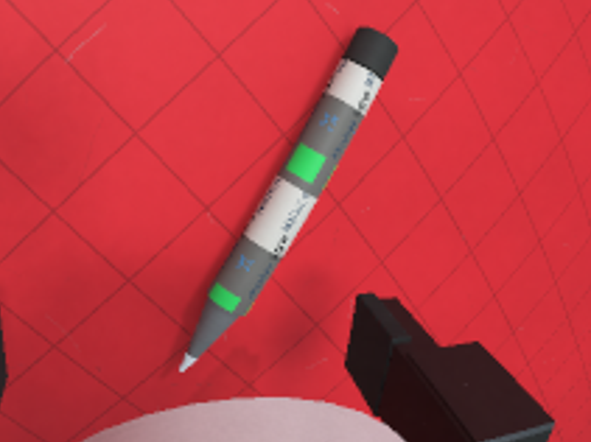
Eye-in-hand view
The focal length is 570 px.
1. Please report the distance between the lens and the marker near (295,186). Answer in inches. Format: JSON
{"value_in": 7.1}
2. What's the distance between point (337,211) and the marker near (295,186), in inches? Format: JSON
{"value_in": 1.3}
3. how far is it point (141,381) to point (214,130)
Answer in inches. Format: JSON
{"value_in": 3.7}
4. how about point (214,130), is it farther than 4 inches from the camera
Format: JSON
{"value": true}
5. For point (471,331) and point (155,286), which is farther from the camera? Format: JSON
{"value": "point (471,331)"}
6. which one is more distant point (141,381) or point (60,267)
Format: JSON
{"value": "point (141,381)"}
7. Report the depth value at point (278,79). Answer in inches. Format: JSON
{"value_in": 7.1}
